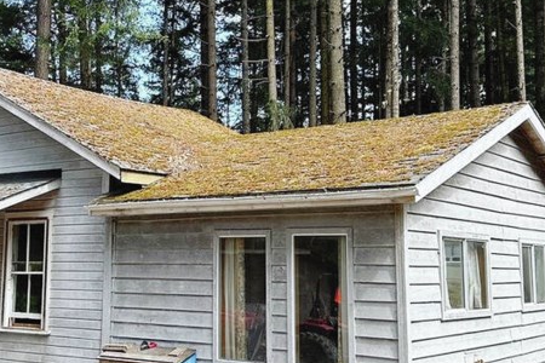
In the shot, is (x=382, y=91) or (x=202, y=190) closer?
(x=202, y=190)

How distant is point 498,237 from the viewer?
10.9 meters

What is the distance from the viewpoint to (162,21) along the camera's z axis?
29.9m

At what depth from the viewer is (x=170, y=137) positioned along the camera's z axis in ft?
42.7

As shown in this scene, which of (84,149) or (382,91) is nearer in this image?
(84,149)

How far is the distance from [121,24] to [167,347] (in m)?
11.8

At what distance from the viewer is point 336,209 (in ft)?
28.9

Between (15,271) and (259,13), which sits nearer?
(15,271)

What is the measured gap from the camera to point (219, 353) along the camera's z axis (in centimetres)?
940

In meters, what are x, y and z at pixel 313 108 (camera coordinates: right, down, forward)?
(1.19, -2.19, 23.53)

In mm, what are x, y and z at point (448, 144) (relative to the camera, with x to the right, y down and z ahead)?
(2056, -440, 9433)

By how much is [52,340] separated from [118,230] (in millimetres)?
1866

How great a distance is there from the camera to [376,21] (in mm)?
27986

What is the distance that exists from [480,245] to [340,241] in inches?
98.6

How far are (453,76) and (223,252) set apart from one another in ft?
36.9

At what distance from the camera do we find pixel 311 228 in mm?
8927

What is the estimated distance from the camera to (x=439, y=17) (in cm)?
2551

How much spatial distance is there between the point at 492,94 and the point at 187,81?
11.4 metres

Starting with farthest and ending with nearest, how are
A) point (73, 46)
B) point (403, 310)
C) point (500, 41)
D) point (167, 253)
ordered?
point (500, 41), point (73, 46), point (167, 253), point (403, 310)

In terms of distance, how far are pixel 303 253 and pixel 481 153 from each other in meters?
2.63

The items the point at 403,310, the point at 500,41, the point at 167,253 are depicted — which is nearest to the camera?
the point at 403,310

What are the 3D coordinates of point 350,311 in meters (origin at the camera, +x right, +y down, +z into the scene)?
(0.83, 1.39, 8.61)

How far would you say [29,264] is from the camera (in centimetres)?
1125
